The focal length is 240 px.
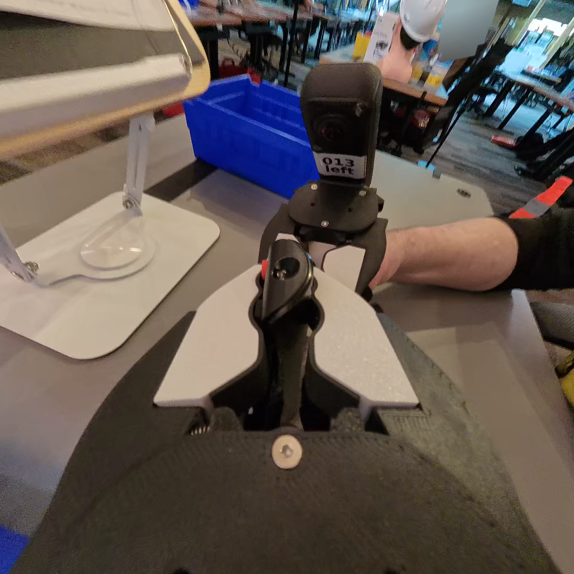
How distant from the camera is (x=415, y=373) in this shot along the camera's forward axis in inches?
2.71

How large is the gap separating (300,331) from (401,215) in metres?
0.46

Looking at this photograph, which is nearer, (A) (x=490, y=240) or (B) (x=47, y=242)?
(B) (x=47, y=242)

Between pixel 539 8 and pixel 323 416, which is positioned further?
pixel 539 8

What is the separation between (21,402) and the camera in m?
0.19

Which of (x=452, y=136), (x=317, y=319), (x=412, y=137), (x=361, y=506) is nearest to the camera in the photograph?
(x=361, y=506)

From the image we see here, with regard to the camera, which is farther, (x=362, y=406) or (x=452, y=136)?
(x=452, y=136)

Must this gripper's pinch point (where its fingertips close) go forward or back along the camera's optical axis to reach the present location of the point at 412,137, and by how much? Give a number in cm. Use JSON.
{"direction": "forward", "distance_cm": 171.4}

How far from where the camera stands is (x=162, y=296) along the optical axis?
26.2 centimetres

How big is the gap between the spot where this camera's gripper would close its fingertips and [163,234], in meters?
0.25

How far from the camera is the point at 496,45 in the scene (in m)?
1.44

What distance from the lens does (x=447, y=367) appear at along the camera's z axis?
28.0cm

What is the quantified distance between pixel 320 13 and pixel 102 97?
5.66 m

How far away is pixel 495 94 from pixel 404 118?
4.92 metres

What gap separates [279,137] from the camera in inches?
13.87

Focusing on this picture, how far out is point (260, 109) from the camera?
20.82 inches

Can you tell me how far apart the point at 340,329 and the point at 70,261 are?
0.31m

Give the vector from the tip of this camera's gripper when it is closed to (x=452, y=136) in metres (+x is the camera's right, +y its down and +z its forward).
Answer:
(2.604, -2.358, 3.654)

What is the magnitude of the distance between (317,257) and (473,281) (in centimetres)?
26.6

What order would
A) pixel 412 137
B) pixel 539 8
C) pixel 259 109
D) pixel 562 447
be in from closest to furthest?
pixel 562 447, pixel 259 109, pixel 412 137, pixel 539 8

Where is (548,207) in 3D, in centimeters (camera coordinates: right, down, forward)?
(122.4, -37.4, 112.9)

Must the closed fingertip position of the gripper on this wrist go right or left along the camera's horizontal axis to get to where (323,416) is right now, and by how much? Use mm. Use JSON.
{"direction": "right", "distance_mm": 32}

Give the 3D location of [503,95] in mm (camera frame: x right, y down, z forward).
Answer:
(3807, -3366, 4233)

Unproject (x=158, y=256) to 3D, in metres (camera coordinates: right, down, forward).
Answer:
(-0.158, -0.038, 0.295)

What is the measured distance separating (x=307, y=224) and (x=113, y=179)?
360mm

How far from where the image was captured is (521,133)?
4303mm

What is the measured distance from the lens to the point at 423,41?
1180 millimetres
